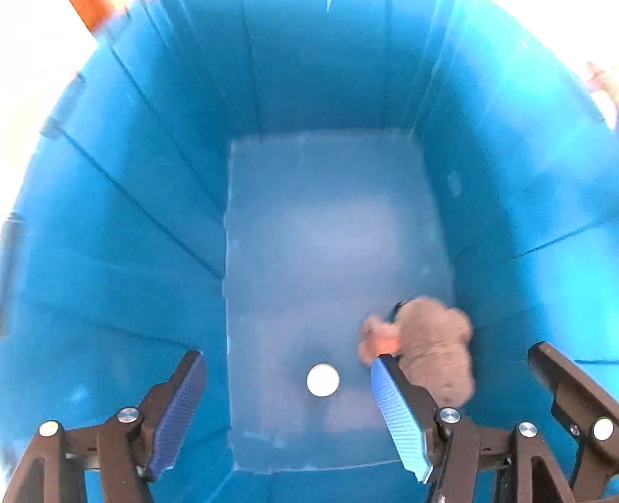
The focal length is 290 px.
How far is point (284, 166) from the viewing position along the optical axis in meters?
0.38

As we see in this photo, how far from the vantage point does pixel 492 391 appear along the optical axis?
231mm

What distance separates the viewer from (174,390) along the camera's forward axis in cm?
7.8

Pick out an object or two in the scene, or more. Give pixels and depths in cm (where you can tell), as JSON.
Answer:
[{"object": "deep blue bin", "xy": [135, 245]}, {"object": "small white-capped bottle", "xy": [323, 379], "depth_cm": 25.8}, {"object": "grey plush toy", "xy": [435, 350], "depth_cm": 24.8}]

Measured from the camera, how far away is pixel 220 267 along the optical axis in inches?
12.62

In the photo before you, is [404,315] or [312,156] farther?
[312,156]

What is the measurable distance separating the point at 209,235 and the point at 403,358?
0.779 ft

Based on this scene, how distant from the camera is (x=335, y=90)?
32.0 cm

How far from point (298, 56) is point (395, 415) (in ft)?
1.08

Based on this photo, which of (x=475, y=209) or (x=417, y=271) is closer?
(x=475, y=209)

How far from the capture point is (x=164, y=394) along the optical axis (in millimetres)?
75

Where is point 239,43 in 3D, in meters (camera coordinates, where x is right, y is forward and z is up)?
(-0.067, 0.244, 0.221)

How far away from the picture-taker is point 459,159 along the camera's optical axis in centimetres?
28.7

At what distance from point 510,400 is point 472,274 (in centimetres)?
13.9

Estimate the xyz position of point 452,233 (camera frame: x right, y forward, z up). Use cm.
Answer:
(17.0, 31.9, 2.5)

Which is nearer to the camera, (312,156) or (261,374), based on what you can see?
(261,374)

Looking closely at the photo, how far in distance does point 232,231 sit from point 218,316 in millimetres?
107

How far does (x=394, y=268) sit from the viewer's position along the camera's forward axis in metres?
0.33
